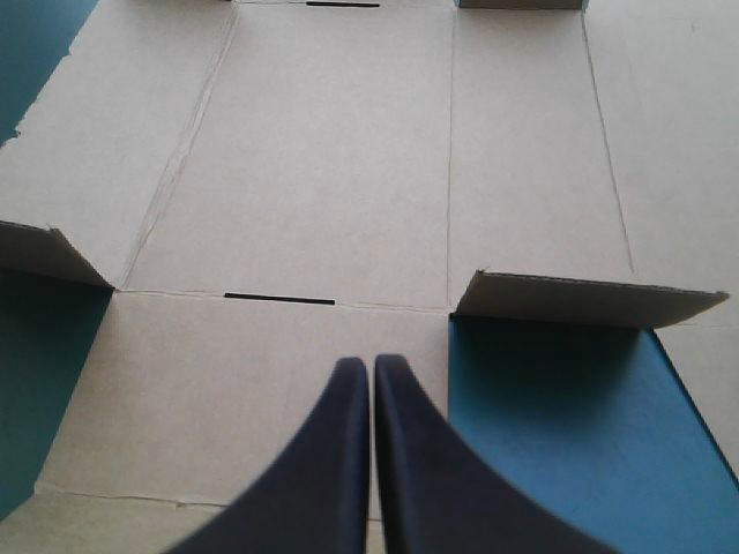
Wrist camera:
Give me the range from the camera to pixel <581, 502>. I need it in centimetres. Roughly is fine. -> 24cm
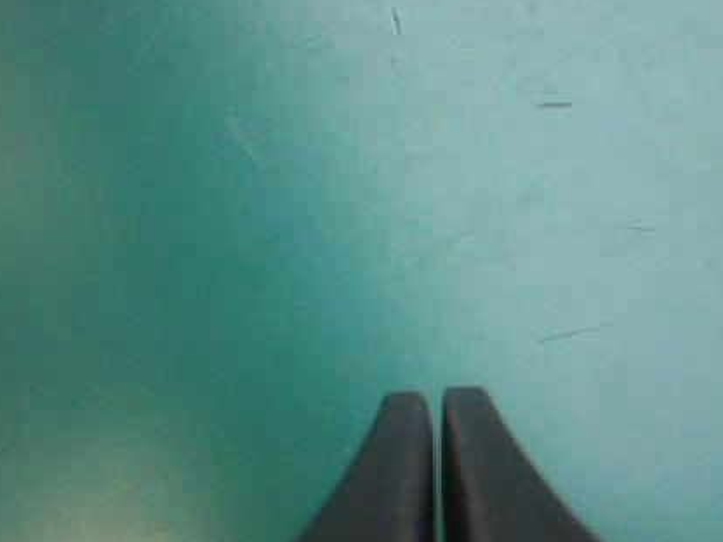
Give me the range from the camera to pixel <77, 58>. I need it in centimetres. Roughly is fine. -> 25cm
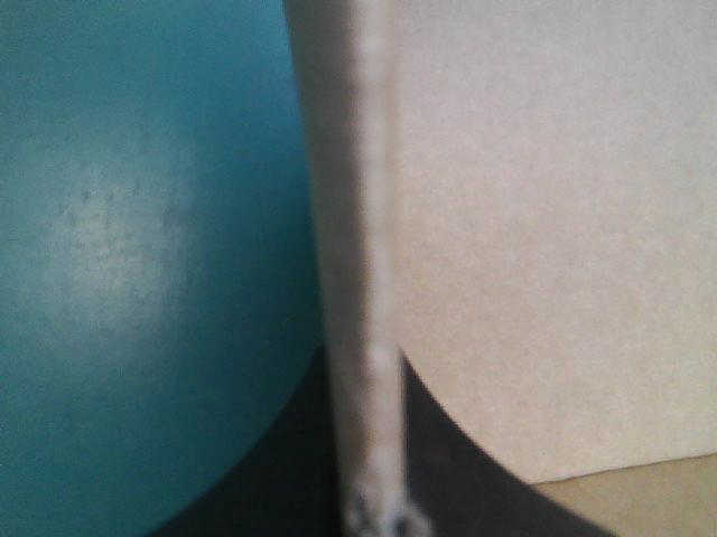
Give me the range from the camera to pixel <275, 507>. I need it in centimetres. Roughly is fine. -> 6cm
